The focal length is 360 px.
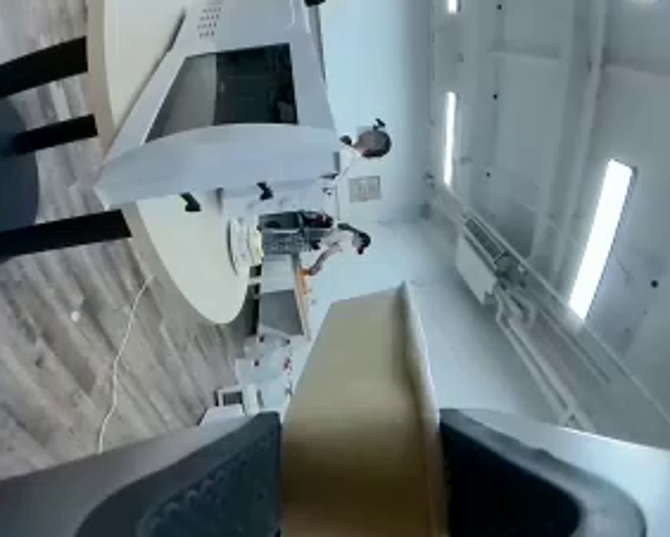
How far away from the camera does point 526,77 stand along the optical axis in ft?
10.49

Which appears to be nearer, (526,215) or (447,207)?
(526,215)

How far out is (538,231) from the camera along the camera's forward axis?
3.42 m

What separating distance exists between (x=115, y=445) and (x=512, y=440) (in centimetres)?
167.2

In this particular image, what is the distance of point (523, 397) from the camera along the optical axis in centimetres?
318.6

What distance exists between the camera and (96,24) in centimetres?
33.7

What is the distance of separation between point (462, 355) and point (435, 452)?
13.080ft

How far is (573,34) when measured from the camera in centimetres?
221.7

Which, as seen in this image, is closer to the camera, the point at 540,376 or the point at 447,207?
the point at 540,376

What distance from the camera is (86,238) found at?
775mm

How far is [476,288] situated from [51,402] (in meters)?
4.21

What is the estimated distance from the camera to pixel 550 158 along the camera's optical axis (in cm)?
292.5

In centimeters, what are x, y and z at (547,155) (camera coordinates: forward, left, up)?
(321.8, -218.2, 114.0)

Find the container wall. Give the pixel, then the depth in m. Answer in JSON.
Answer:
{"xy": [362, 466], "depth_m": 0.087}

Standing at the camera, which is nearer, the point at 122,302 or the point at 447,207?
the point at 122,302

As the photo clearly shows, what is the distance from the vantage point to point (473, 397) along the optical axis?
3.28 meters

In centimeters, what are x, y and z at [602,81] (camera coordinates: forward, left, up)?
(232.0, -223.7, 153.8)

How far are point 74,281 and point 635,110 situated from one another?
3672mm
